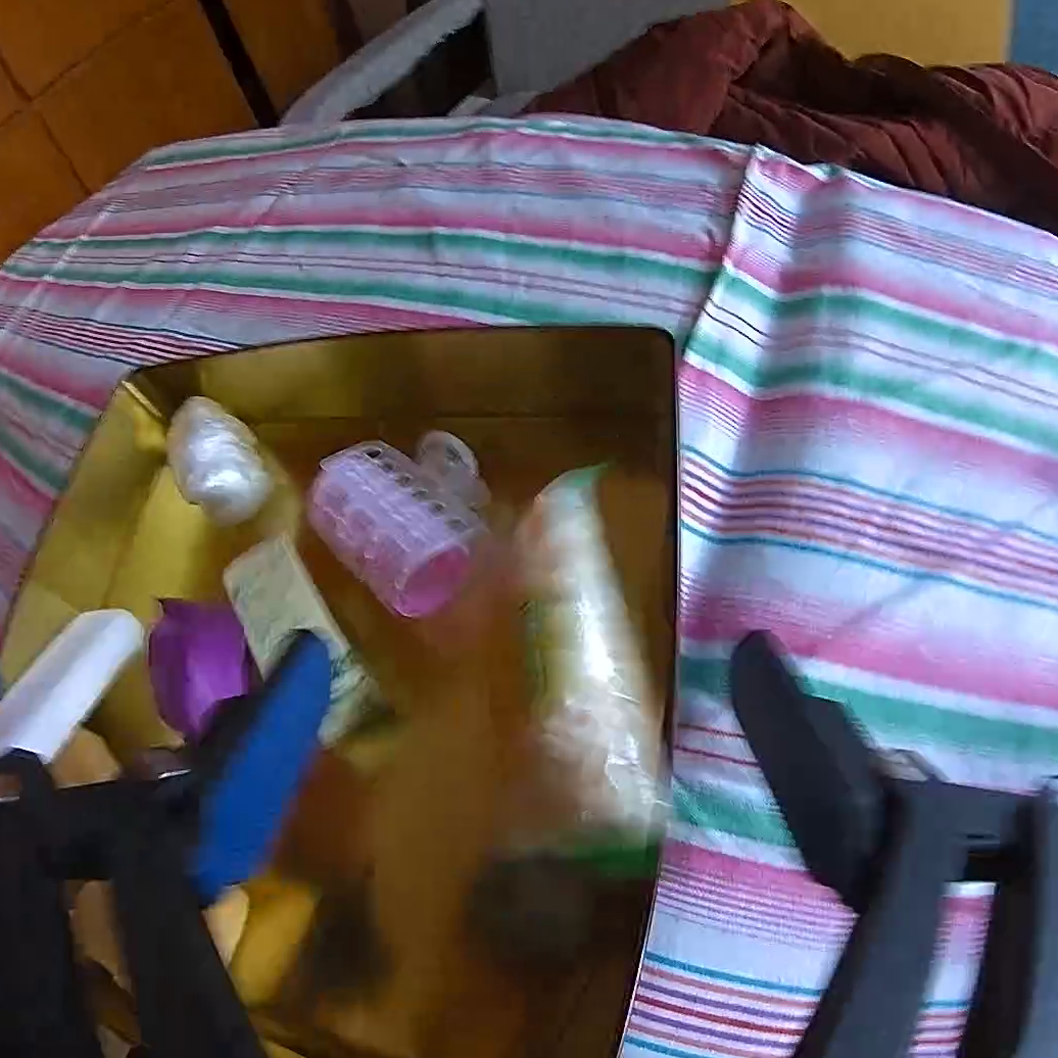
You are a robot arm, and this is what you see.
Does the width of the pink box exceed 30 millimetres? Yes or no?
yes
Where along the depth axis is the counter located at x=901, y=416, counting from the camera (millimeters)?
The camera is separated from the counter by 229 millimetres.
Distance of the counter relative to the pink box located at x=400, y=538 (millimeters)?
Taking depth into account, the pink box and the counter are 205 millimetres apart.
